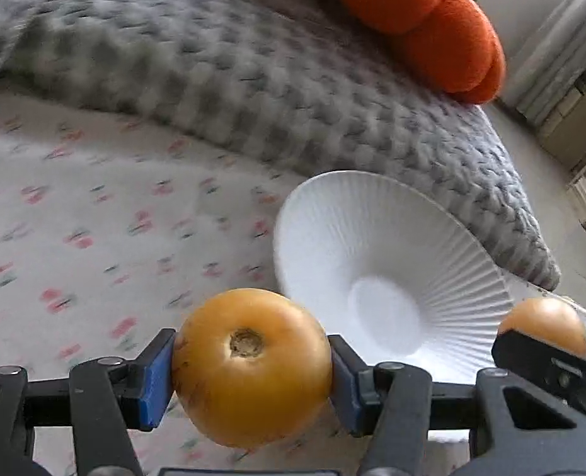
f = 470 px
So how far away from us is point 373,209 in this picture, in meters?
Estimated at 0.365 m.
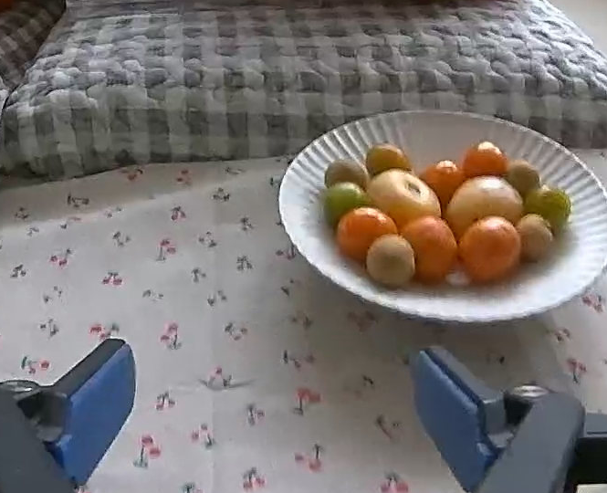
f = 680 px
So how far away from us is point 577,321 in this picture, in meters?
Estimated at 0.393 m.
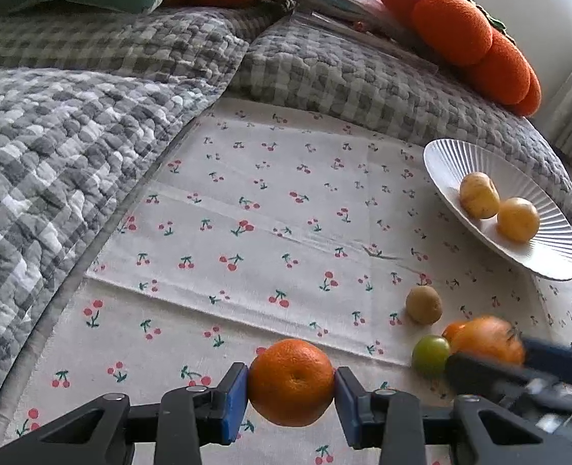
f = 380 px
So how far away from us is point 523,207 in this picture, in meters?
Estimated at 0.352 m.
